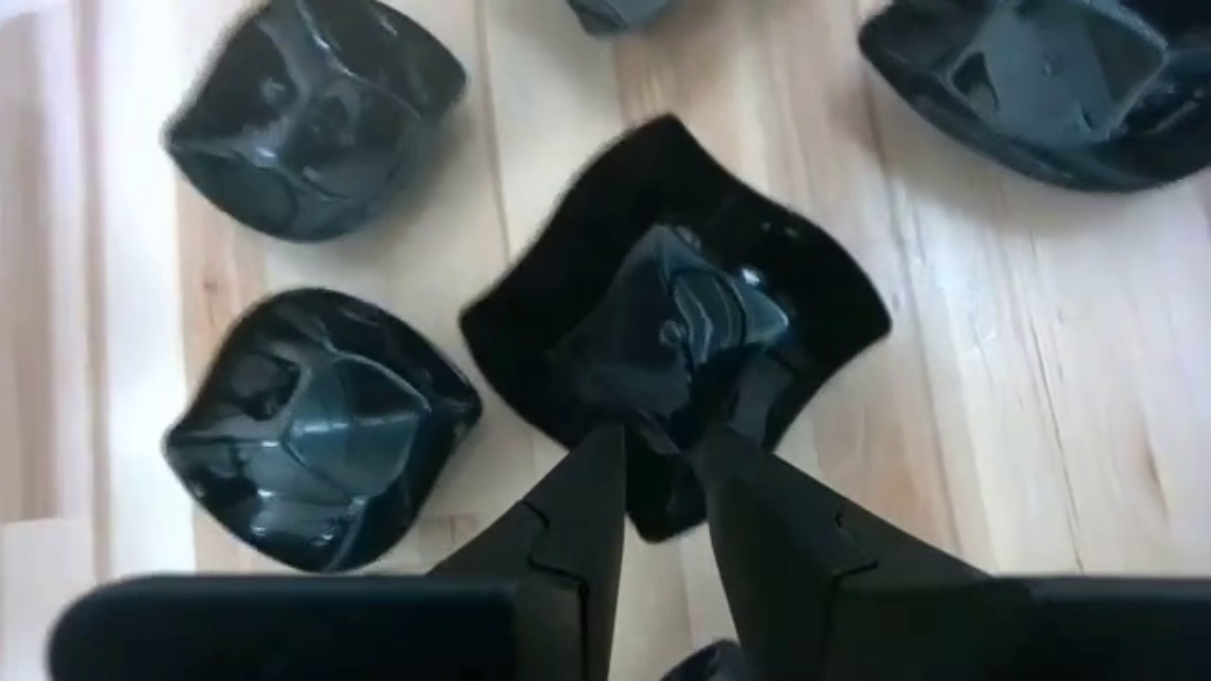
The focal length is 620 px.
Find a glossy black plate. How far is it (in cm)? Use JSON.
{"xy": [305, 129], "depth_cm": 20.4}
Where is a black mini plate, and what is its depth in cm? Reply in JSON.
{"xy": [330, 417], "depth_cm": 19.7}
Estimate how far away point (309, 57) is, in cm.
20.6
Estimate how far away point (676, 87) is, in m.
0.205
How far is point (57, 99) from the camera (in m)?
0.257
